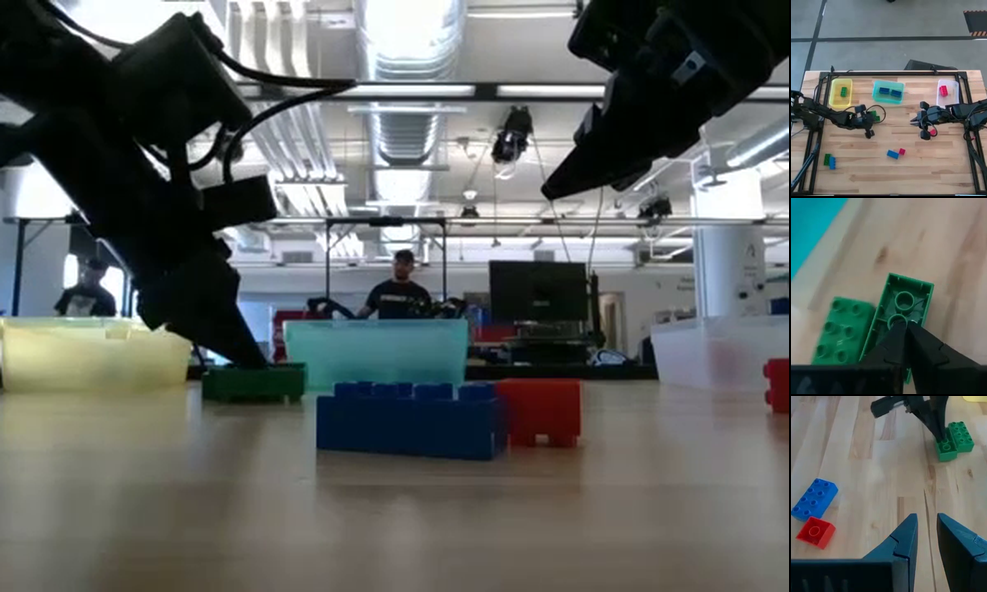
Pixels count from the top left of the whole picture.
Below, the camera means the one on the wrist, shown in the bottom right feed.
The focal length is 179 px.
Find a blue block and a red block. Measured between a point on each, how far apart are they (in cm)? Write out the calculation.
Blue block: at (814, 498), depth ≈ 24.8 cm
Red block: at (816, 531), depth ≈ 22.9 cm
Offset across the image ≈ 4.4 cm
Depth offset = 24.8 - 22.9 = 1.9 cm
Total distance = √(offset across the image² + depth offset²) = √(4.4² + 1.9²) = 4.8 cm
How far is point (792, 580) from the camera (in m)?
0.035
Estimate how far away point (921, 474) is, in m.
0.304
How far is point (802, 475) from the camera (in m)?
0.293
